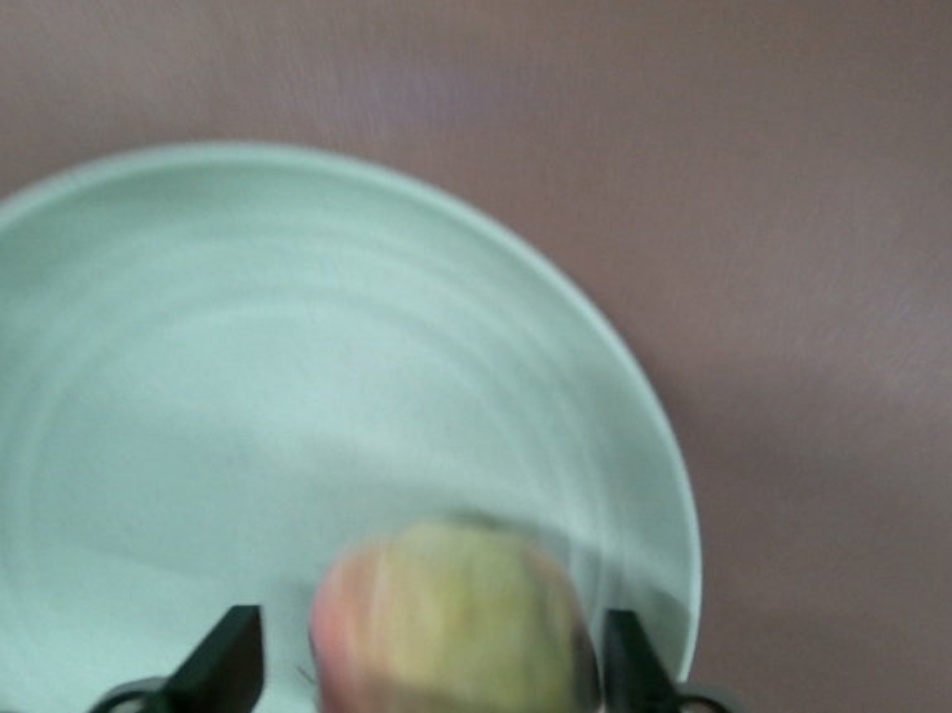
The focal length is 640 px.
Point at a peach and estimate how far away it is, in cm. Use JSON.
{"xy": [452, 659], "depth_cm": 13.3}
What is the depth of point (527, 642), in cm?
13.8
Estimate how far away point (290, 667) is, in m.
0.19
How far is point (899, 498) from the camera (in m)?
0.18
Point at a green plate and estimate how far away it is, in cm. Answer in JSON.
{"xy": [278, 378], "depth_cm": 17.6}
